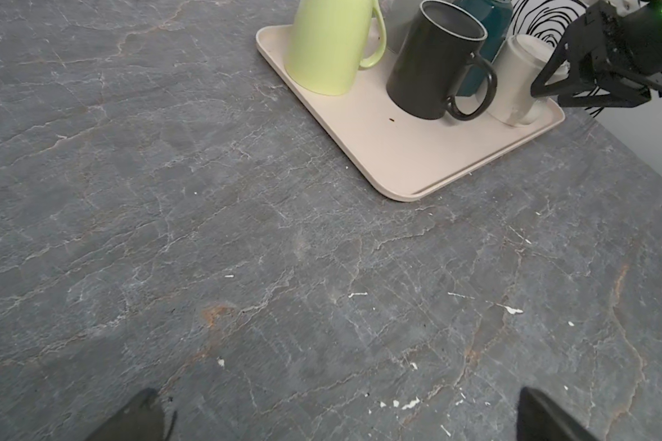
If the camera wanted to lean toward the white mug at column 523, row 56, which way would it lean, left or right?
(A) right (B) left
A
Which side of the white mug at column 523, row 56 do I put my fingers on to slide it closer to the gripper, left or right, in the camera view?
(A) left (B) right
B
